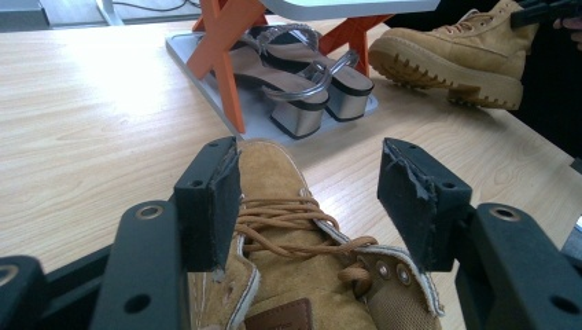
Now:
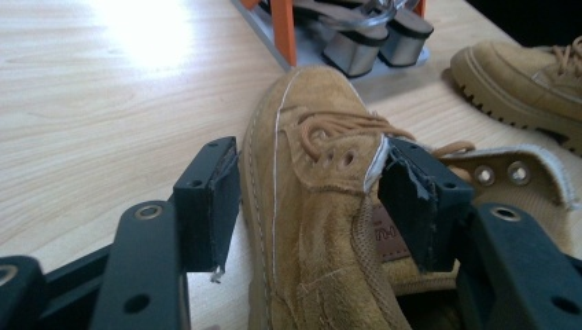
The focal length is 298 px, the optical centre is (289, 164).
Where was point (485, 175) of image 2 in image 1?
[383, 269]
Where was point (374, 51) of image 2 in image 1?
[317, 113]
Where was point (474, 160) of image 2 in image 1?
[373, 254]
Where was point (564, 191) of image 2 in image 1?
[431, 300]
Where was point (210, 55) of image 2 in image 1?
[161, 130]
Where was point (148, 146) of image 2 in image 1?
[95, 235]
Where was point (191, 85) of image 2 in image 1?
[141, 164]
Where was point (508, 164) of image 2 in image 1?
[395, 264]
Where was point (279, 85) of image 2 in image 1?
hidden
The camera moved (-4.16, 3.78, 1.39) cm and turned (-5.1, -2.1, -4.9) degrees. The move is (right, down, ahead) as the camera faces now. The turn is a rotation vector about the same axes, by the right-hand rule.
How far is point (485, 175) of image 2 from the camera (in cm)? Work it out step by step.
Match in image 1: (383, 269)
Lens distortion: small
With the camera's turn undone = (383, 269) rotated by (5.1, 2.1, 4.9) degrees = (384, 249)
Shift in x = 384 - 485 = -101 px
Pixels from centre = 384 - 289 = 95 px
Depth = (focal length * move right - pixels from centre * move ahead) / shift = (298 * (-4.16) - 95 * 1.39) / (-101) = (-1239.68 - 132.05) / (-101) = -1371.73 / (-101) = 13.6 cm
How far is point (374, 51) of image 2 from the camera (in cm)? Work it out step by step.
Match in image 1: (317, 113)
Lens distortion: small
With the camera's turn undone = (317, 113) rotated by (5.1, 2.1, 4.9) degrees = (334, 88)
Shift in x = 334 - 374 = -40 px
Pixels from centre = 334 - 289 = 45 px
Depth = (focal length * move right - pixels from centre * move ahead) / shift = (298 * (-4.16) - 45 * 1.39) / (-40) = (-1239.68 - 62.55) / (-40) = -1302.23 / (-40) = 32.6 cm
